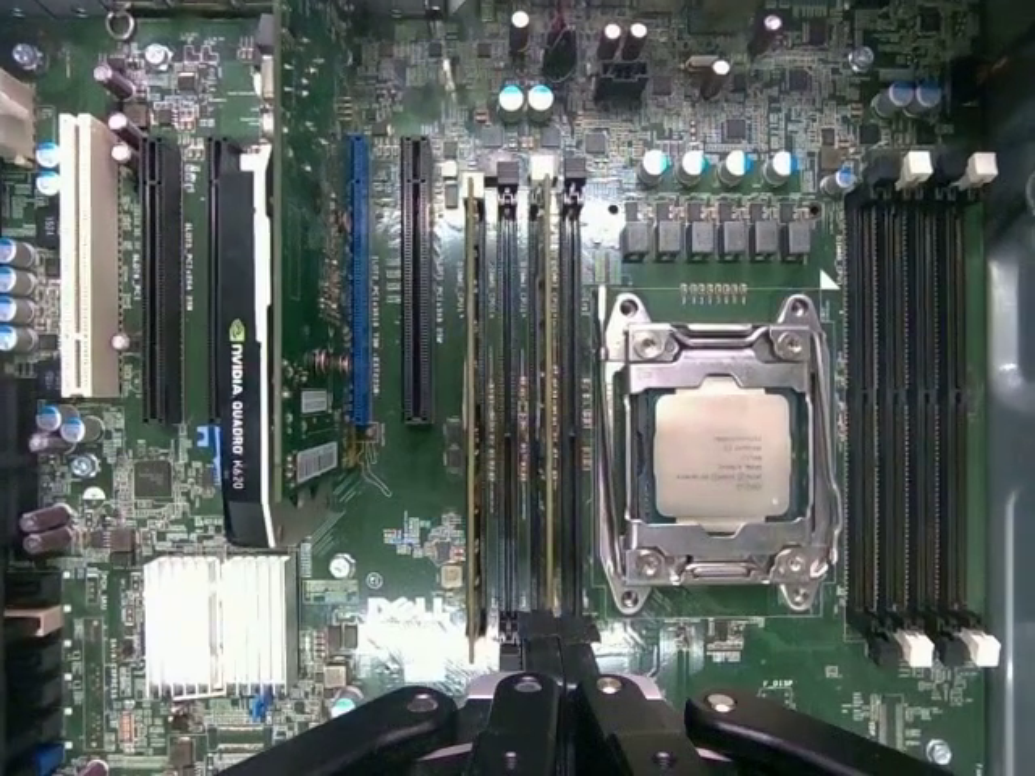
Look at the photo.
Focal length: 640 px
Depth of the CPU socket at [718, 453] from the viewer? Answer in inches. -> 7.9
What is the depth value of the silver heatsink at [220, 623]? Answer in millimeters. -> 197
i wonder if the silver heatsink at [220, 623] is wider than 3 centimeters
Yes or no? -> Yes.
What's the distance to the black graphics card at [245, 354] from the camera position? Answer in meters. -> 0.137
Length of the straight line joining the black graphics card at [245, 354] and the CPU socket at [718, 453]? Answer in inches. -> 5.5
